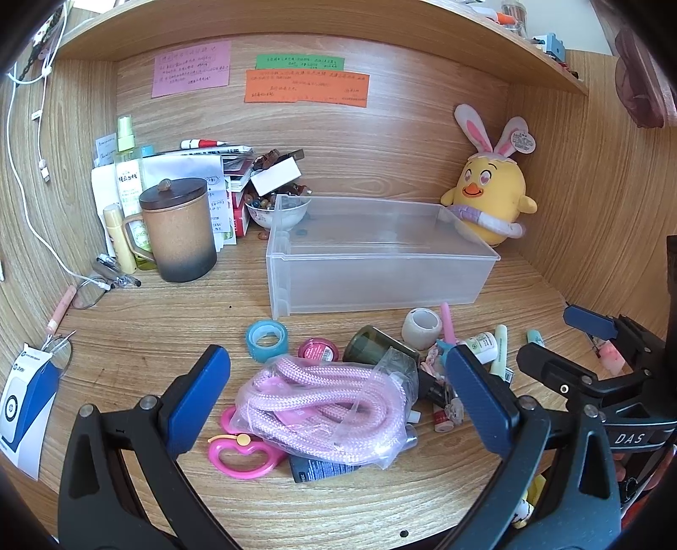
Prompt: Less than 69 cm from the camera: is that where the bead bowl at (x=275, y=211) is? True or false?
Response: true

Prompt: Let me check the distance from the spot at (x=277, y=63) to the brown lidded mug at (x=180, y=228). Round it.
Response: approximately 31 cm

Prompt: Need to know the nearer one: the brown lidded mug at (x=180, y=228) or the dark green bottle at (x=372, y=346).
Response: the dark green bottle

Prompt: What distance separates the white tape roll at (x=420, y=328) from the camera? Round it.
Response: approximately 23 cm

